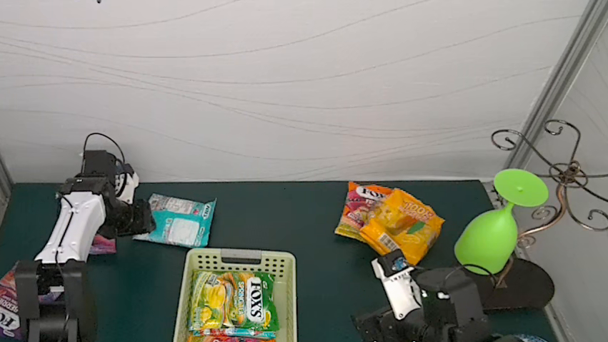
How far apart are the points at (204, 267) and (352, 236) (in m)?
0.339
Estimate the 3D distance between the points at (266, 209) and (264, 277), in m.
0.202
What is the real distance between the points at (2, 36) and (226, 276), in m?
0.619
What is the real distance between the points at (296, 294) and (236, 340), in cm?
13.8
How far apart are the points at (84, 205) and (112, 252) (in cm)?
29.8
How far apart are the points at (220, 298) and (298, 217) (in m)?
0.299
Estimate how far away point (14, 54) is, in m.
1.010
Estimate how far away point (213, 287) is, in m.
1.009
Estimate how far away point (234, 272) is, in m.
1.037
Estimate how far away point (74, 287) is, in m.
0.674
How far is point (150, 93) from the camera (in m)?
1.083
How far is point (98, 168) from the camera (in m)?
0.949
